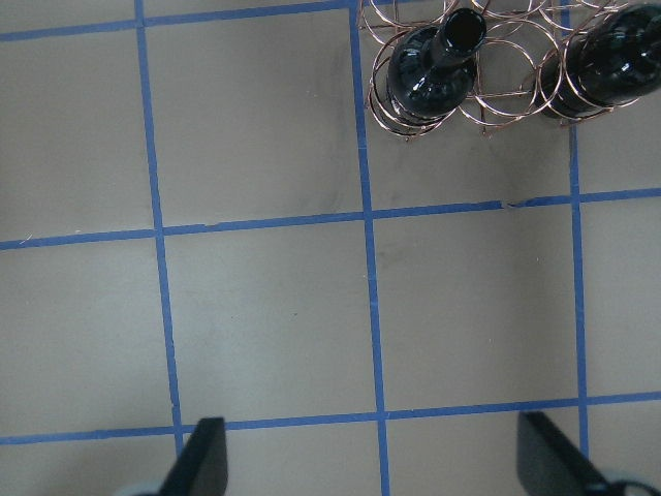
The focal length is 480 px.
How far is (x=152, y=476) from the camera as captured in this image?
57.8 cm

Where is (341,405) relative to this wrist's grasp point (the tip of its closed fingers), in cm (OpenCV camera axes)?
(-0.5, 13.1, 40.7)

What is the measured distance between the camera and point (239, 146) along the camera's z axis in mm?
548

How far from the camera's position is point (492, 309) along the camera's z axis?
0.555 m

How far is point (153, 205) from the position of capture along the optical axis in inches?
21.83

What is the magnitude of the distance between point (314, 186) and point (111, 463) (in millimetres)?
417

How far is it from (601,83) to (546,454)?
37.2 centimetres

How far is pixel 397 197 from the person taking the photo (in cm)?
54.8

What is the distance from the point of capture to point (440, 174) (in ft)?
1.790

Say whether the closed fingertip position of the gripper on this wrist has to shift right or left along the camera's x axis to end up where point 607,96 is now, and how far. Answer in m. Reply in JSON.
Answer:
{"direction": "right", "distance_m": 0.221}

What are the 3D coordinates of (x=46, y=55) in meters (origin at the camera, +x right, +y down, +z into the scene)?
(-0.332, -0.218, 0.544)

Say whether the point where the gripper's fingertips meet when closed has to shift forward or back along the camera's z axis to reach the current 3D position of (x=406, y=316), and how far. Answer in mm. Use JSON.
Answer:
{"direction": "forward", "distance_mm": 398}

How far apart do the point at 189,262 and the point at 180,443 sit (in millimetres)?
220

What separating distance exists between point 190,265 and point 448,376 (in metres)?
0.330

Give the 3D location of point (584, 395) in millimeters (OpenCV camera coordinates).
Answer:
(291, 177, 560)

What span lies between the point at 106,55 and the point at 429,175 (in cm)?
39.3

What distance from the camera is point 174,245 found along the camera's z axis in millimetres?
557

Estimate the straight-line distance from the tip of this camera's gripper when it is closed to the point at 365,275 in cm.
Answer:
39.7

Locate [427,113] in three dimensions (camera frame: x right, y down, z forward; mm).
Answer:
(74, -108, 392)

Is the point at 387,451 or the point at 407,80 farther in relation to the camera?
the point at 387,451

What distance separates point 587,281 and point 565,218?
0.078 metres

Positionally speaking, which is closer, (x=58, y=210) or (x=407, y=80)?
(x=407, y=80)

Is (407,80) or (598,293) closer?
(407,80)

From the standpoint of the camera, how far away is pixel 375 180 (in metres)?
0.547

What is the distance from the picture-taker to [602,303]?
55.2cm
